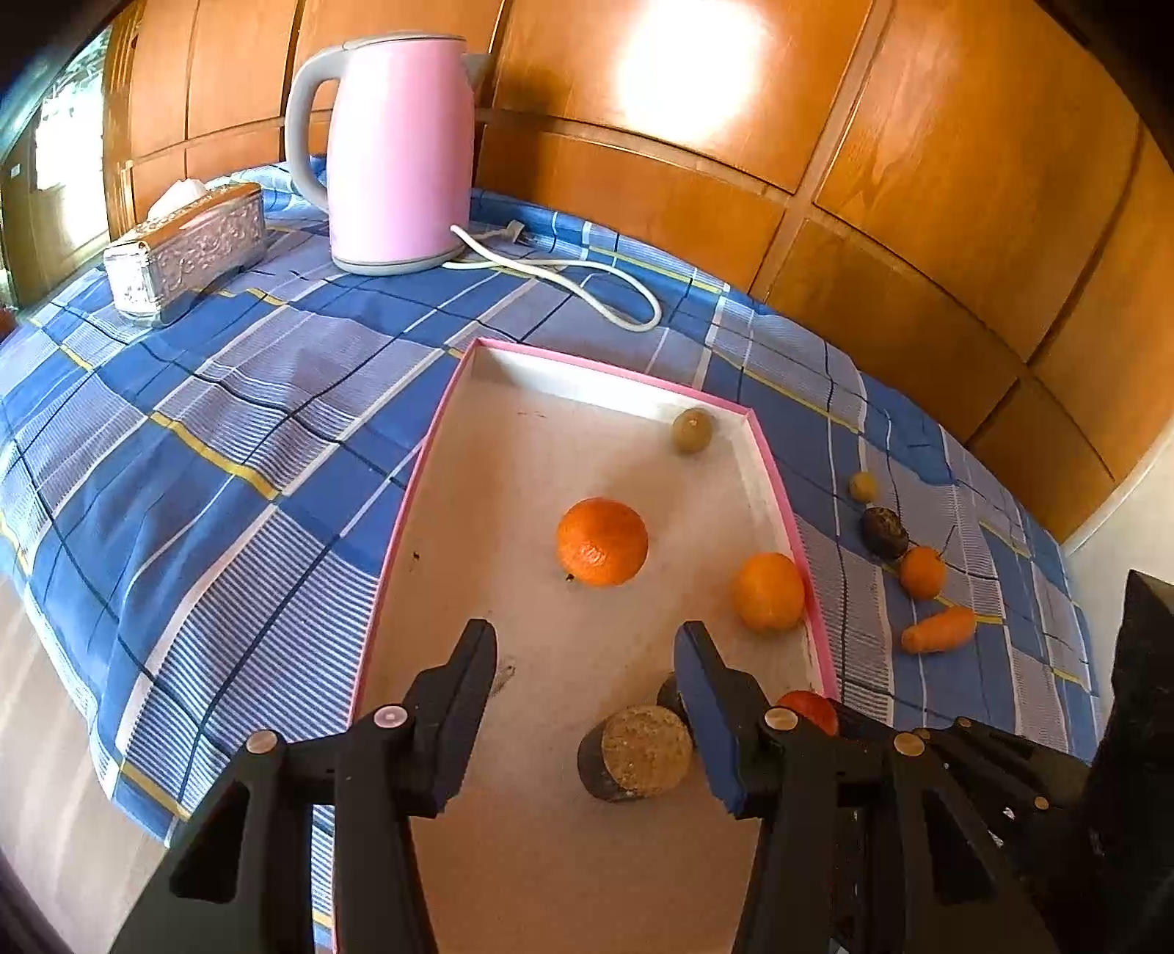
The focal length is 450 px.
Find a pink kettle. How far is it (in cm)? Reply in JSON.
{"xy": [397, 213], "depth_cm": 30.8}
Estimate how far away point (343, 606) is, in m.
0.17
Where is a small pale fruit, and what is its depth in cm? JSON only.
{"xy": [695, 425], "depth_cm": 26.6}
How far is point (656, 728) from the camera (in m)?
0.14
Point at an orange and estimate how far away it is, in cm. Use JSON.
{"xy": [601, 534], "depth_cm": 18.0}
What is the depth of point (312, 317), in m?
0.29
